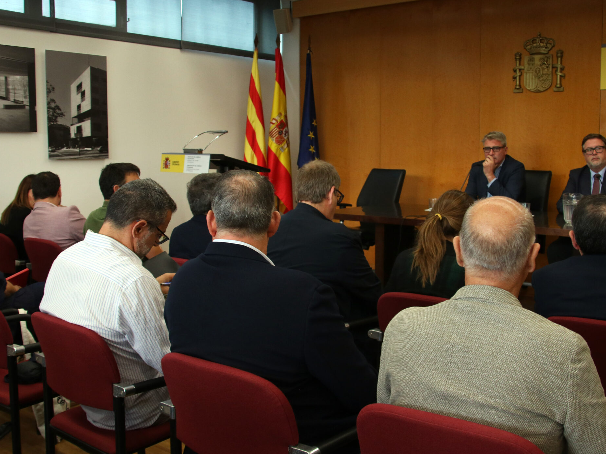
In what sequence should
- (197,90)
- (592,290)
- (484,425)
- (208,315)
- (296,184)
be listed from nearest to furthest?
(484,425)
(208,315)
(592,290)
(296,184)
(197,90)

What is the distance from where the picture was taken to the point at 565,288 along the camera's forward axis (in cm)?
204

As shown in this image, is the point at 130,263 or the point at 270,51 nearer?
the point at 130,263

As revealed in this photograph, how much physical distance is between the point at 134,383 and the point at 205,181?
163 centimetres

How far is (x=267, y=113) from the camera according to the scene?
7.53 metres

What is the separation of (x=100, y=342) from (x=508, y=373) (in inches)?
46.3

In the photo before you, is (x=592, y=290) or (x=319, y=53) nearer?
(x=592, y=290)

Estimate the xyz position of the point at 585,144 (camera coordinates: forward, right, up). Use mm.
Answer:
(4801, 2247, 658)

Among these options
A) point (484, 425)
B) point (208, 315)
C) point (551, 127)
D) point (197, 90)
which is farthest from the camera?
point (197, 90)

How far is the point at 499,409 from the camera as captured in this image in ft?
3.89

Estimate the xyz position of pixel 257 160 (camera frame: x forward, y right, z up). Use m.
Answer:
(7.01, -0.51, 0.74)

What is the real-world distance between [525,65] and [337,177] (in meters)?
3.74

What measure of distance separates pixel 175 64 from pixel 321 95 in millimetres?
1770

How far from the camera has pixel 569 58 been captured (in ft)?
18.3

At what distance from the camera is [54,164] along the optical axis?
5700 millimetres

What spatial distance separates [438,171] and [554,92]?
4.60ft

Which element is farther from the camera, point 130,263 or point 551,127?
point 551,127

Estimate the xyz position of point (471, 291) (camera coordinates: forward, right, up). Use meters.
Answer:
(1.30, 0.36, -0.14)

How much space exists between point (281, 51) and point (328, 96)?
92cm

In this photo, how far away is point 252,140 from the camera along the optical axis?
7.00m

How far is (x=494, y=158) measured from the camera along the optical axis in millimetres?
5314

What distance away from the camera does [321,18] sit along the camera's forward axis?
7290mm

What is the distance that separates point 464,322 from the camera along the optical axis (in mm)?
1252
